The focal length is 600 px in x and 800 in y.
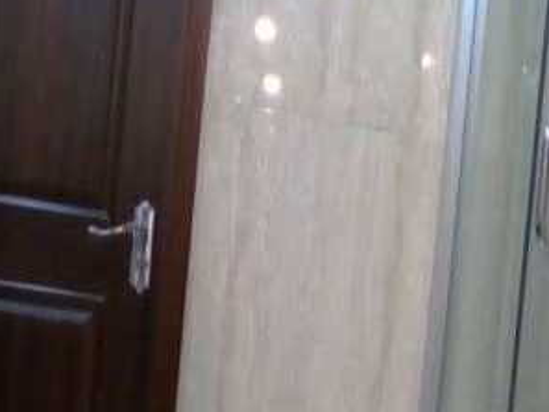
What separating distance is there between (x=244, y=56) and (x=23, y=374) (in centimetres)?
73.1

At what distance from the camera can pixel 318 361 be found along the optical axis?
4.221 feet

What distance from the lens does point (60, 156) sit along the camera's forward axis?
4.605 ft

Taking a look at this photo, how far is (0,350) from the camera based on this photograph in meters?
1.370

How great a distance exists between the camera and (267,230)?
4.272ft

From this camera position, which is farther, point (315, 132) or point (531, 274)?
point (315, 132)

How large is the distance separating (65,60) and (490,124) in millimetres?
965

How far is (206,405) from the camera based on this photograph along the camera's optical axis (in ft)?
4.170

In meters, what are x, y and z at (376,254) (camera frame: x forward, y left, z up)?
(1.307, -0.229, -0.080)

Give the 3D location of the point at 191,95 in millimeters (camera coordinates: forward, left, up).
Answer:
(1300, 170, 173)

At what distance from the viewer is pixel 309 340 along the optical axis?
1.289 m

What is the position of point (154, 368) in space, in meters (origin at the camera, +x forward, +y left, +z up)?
(1.251, 0.248, -0.257)

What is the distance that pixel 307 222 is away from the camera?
130.6 cm

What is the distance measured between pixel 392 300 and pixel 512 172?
0.333 m

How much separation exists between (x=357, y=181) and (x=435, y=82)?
0.245 meters

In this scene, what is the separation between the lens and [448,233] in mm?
1285

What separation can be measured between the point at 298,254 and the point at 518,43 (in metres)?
0.604

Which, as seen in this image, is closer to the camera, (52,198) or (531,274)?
(531,274)

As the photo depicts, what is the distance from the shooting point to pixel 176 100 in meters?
1.307

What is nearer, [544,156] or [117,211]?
[544,156]

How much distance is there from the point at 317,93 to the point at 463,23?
34.9cm
